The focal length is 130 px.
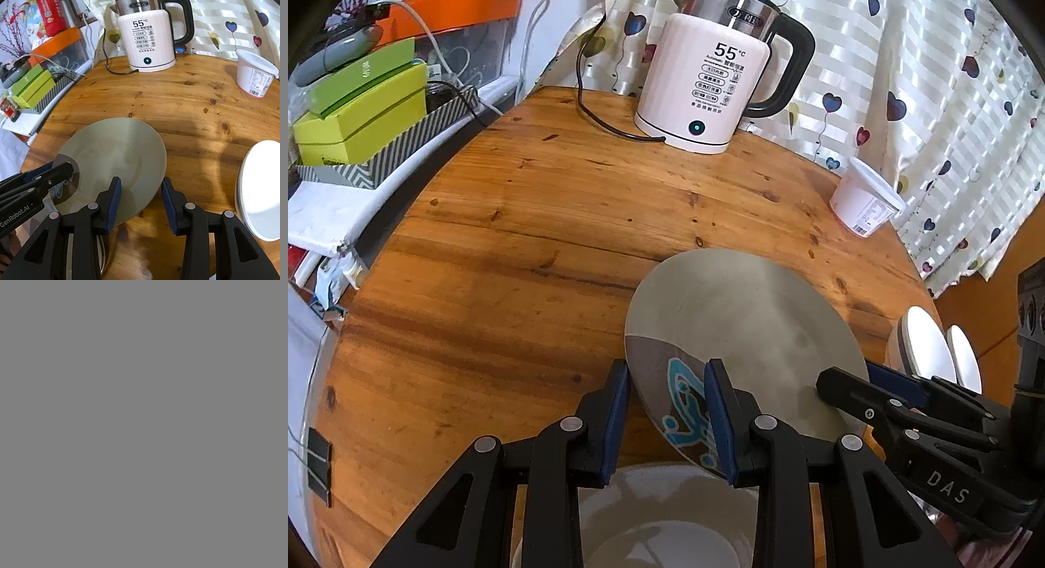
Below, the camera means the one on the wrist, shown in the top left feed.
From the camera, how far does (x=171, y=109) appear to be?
0.234 metres

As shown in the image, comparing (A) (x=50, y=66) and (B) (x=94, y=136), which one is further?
(A) (x=50, y=66)

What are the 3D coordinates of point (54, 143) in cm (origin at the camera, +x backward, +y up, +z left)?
(-25.5, -0.5, 19.3)

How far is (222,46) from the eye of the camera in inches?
13.13

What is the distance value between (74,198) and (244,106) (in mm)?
333

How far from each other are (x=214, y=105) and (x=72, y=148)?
0.256 metres

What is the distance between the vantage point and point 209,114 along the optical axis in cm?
21.2

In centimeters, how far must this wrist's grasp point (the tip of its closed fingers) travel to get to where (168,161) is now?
6.6

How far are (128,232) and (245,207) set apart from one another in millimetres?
135

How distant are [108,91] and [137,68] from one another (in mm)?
112

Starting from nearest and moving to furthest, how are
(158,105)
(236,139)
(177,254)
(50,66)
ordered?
(177,254) → (236,139) → (158,105) → (50,66)

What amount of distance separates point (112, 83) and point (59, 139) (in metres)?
0.201

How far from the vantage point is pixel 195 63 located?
1.103 ft

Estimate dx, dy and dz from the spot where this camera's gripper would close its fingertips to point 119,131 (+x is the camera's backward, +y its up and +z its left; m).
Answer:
(-0.038, 0.054, 0.026)

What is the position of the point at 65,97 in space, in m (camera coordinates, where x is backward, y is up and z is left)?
(-0.369, 0.142, 0.243)

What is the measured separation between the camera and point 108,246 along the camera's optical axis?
127 mm

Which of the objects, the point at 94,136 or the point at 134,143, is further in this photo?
the point at 94,136

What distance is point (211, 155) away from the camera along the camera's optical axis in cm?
17.0

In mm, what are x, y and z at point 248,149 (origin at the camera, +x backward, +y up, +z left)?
(-158, -13, -173)

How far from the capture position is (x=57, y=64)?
0.424 m

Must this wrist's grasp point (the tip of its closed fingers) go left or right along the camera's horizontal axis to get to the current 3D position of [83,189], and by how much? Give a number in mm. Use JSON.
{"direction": "left", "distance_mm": 66}

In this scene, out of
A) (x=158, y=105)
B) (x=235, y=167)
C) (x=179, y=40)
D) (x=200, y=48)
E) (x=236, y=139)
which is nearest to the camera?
(x=235, y=167)

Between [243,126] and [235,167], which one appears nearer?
[235,167]

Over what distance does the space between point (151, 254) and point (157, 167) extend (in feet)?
0.361

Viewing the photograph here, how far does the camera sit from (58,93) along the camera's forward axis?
0.420m

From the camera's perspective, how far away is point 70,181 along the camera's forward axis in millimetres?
138

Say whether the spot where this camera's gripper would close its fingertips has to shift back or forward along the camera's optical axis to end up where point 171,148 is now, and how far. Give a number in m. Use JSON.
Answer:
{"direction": "forward", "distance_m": 0.062}
